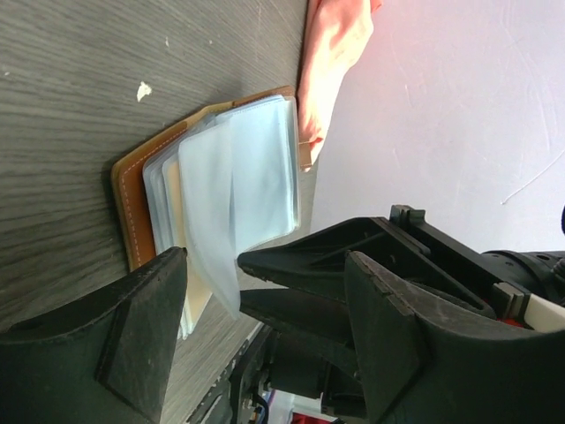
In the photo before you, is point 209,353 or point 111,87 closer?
point 111,87

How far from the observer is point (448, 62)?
61.7 centimetres

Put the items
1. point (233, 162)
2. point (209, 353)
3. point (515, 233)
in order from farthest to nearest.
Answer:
point (515, 233), point (209, 353), point (233, 162)

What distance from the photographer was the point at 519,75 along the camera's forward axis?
0.596 metres

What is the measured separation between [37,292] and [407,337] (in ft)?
0.343

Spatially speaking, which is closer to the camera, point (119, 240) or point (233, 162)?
point (119, 240)

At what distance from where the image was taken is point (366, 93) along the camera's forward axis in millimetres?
650

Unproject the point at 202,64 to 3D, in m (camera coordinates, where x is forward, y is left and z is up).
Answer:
(0.195, 0.041, 0.076)

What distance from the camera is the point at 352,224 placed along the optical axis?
0.714 feet

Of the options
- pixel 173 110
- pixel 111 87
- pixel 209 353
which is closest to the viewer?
pixel 111 87

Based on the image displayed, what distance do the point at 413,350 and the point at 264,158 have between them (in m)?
0.180

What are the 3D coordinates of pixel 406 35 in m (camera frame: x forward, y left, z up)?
(0.626, -0.201, 0.287)

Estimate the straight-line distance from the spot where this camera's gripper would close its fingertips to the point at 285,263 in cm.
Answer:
4.9

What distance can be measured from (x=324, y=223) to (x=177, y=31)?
55.5cm

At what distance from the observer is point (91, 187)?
5.04 inches

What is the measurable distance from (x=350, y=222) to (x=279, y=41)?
188 mm

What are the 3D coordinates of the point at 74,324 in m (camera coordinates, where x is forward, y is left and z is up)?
(0.075, 0.042, -0.023)

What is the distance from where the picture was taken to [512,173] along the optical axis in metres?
0.616

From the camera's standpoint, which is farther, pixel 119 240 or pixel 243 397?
pixel 243 397

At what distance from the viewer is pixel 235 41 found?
0.760 feet

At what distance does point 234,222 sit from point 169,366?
0.113 m

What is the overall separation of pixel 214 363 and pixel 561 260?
0.222 meters

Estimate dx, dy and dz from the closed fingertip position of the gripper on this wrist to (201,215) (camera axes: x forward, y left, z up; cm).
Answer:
(3.3, 3.2, 1.7)

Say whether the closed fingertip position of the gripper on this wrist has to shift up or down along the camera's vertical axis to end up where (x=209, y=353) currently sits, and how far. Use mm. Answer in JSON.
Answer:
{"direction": "down", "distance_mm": 80}

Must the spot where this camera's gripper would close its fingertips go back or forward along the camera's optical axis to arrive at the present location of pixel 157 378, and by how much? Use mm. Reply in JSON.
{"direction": "back", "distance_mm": 39}

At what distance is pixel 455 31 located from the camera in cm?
60.9

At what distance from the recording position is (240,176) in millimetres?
226
